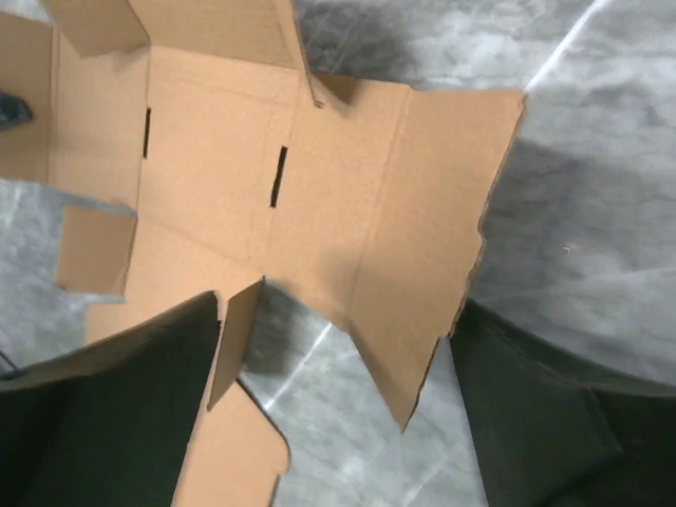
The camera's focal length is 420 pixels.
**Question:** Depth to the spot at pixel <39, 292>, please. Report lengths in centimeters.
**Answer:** About 34 cm

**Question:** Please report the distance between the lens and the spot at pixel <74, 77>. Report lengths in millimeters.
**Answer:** About 245 mm

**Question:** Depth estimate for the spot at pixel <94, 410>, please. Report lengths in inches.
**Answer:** About 3 in

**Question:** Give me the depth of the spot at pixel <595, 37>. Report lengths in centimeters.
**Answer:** About 14 cm

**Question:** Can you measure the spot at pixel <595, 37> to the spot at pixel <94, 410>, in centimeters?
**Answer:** About 18 cm

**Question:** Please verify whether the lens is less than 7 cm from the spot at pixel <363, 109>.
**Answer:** No

